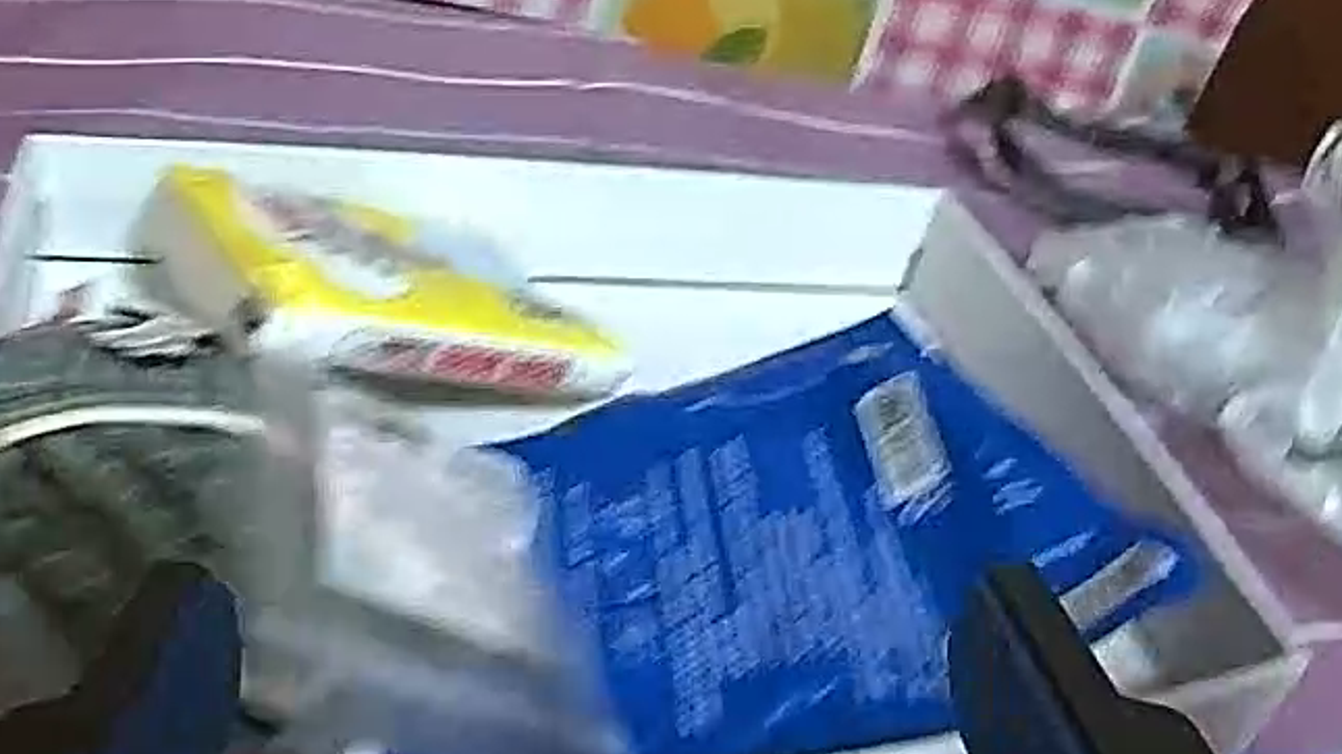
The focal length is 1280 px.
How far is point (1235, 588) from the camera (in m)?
0.250
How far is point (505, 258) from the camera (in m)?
0.339
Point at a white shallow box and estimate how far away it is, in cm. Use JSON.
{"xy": [705, 273], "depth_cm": 37.2}
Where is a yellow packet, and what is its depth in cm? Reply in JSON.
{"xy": [325, 283], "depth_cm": 24.9}
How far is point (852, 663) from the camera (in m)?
0.219
